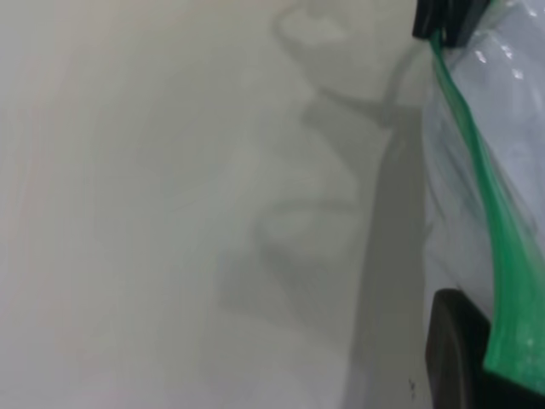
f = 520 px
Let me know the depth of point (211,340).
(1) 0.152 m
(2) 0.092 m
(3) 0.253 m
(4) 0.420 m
3
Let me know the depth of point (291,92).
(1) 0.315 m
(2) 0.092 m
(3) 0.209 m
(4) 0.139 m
1
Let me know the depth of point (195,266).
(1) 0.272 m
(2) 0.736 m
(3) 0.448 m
1
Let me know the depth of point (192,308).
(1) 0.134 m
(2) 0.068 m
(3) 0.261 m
3
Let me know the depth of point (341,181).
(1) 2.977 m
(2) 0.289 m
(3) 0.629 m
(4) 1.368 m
2
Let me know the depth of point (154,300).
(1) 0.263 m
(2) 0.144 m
1
